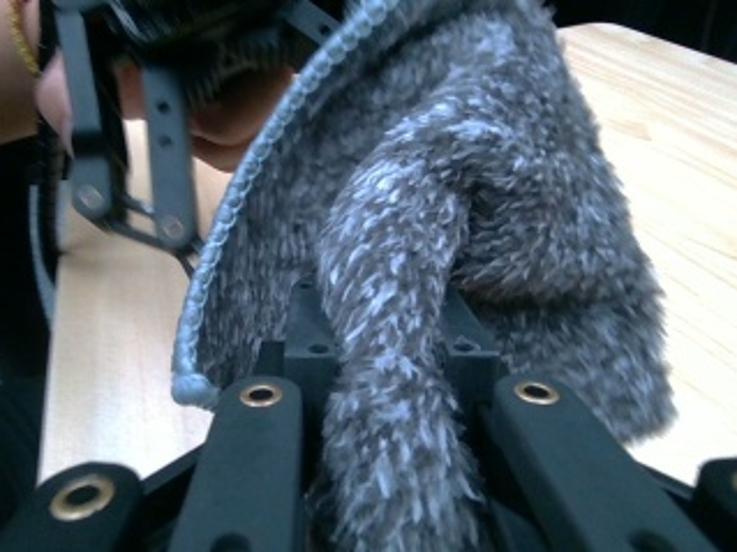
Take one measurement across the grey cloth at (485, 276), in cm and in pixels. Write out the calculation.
Actual span ≈ 9.0 cm
Opposite edges: (195, 276), (652, 276)
Span in pixels = 652 − 195 = 457 px
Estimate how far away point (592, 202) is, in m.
0.09
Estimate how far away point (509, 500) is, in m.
0.06
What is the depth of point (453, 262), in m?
0.08
